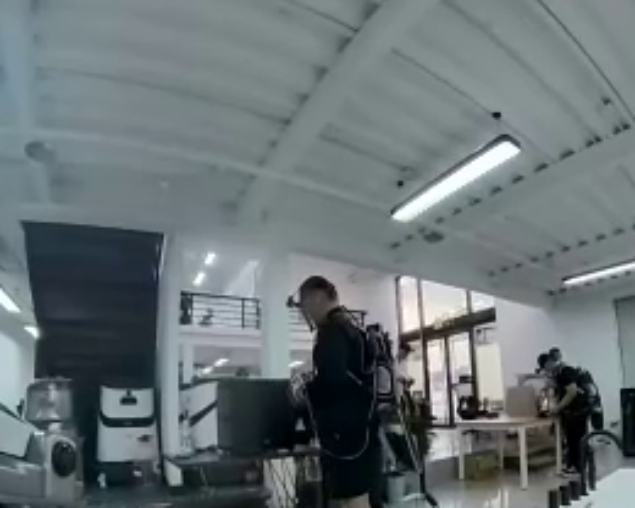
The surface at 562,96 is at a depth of two hundred thirteen centimetres.
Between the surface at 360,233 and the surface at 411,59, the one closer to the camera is the surface at 411,59.
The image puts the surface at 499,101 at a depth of two hundred twenty-six centimetres.
